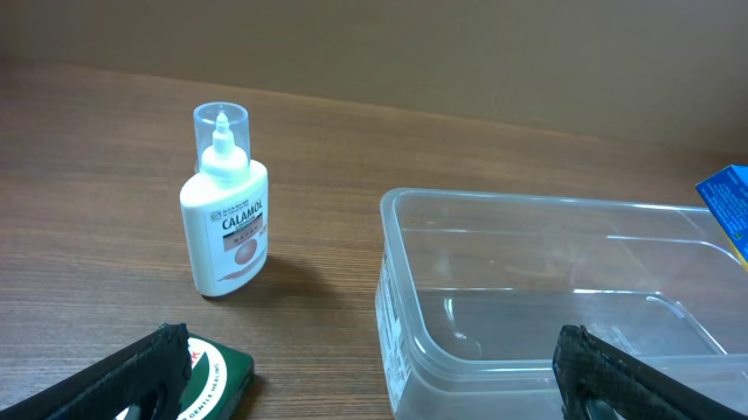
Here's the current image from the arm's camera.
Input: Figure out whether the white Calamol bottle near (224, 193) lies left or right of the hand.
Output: Left.
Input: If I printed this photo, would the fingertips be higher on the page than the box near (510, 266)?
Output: No.
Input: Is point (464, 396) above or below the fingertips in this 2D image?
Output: Below.
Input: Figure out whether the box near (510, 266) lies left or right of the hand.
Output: Right.
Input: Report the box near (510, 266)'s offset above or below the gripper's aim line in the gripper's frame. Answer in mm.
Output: 99 millimetres down.
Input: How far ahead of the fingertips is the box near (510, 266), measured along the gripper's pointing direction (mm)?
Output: 179 millimetres.
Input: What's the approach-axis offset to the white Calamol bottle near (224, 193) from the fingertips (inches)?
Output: 5.5 inches.
